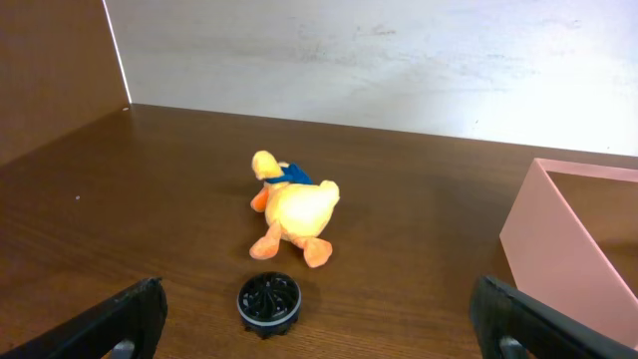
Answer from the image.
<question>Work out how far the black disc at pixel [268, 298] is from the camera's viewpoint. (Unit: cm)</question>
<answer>26.0 centimeters.</answer>
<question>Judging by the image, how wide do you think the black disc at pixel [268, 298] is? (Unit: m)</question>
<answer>That'd be about 0.051 meters.</answer>
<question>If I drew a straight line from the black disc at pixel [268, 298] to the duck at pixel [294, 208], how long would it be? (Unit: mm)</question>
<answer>Around 92 millimeters.</answer>
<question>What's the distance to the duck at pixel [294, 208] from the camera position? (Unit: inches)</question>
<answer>I'd say 12.6 inches.</answer>
